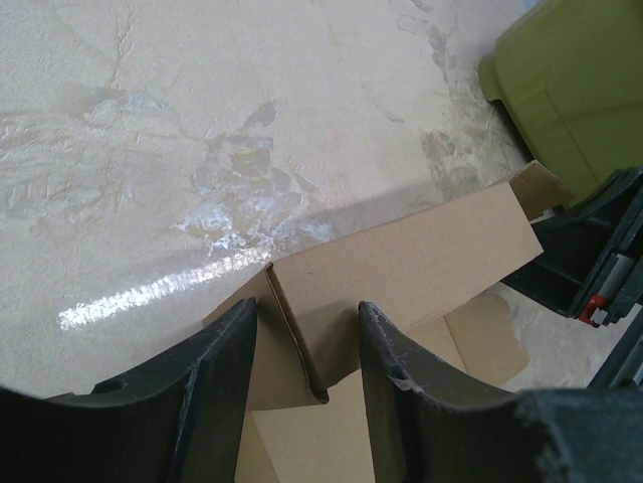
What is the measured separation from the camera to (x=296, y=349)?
5.44 inches

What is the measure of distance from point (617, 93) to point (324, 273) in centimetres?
36.5

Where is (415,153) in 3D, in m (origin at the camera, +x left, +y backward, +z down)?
(-0.078, -0.348, -0.081)

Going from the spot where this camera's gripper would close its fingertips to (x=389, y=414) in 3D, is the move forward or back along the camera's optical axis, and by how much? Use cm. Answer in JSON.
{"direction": "back", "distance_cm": 6.9}

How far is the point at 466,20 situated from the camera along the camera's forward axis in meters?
0.476

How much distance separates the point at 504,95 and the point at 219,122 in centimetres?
32.9

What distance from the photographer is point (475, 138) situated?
0.411 m

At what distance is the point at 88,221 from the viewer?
19.3 centimetres

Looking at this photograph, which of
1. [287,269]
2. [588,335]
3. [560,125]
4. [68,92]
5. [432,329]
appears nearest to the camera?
[287,269]

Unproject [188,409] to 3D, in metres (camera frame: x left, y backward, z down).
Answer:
(0.026, -0.073, 0.031)

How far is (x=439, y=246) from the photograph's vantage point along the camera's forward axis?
18.5 cm

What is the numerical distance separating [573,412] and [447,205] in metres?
0.175

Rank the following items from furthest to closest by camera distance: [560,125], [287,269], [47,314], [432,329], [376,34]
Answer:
[560,125]
[376,34]
[432,329]
[47,314]
[287,269]

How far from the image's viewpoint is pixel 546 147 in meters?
0.422

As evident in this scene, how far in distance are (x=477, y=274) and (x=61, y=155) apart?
216 mm

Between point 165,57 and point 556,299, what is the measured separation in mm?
298

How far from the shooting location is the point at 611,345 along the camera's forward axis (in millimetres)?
448

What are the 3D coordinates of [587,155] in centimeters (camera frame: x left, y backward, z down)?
(-26.4, -39.5, -9.1)

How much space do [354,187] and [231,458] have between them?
22.0 cm

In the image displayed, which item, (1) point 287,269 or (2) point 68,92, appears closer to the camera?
(1) point 287,269

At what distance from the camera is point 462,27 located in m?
0.464

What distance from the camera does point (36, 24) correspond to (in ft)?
0.672

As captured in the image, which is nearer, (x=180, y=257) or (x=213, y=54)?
(x=180, y=257)

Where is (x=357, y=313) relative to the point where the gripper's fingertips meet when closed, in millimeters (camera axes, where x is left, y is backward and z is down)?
(-19, -2, 2)

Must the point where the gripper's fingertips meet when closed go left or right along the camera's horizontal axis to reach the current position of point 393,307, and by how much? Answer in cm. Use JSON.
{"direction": "right", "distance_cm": 3.5}

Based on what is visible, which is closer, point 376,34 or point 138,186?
point 138,186

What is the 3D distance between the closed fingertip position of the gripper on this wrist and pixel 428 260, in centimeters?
6.4
